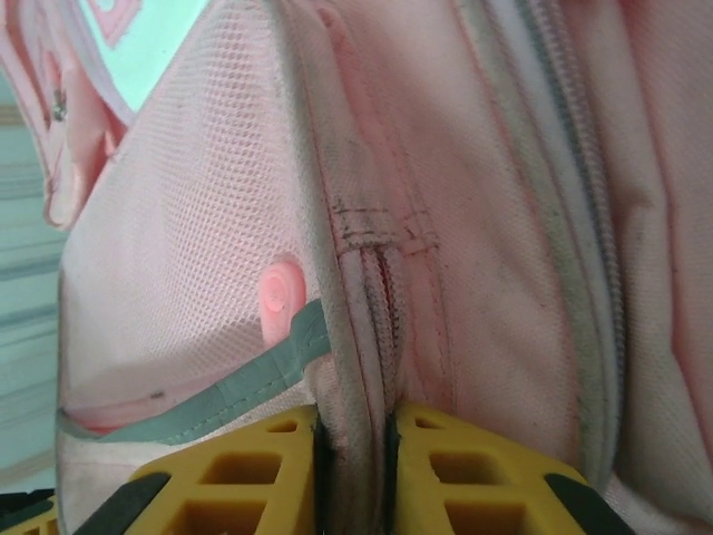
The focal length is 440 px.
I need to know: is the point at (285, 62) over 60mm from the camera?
Yes
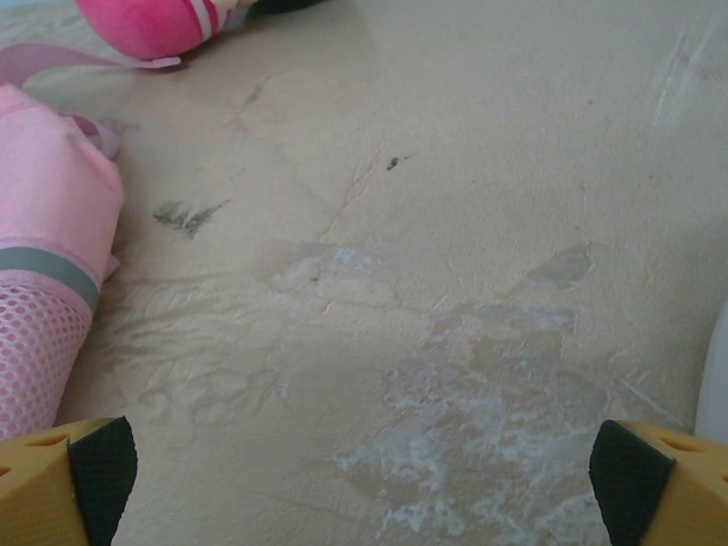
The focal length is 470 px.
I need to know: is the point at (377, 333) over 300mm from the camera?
No
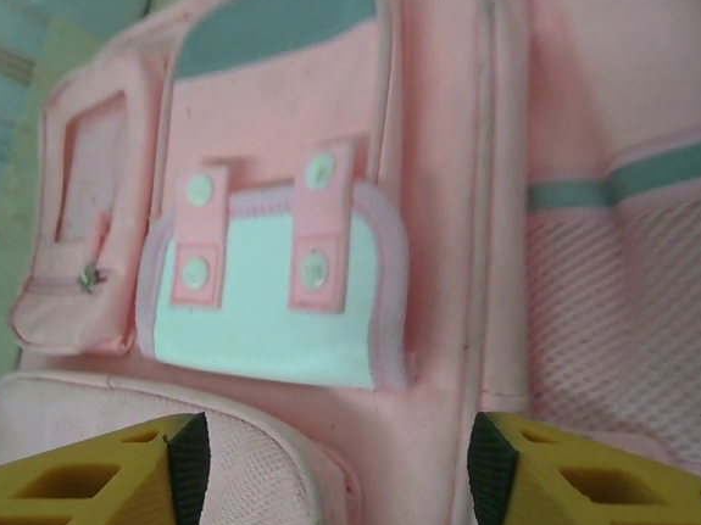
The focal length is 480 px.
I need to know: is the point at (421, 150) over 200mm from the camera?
No
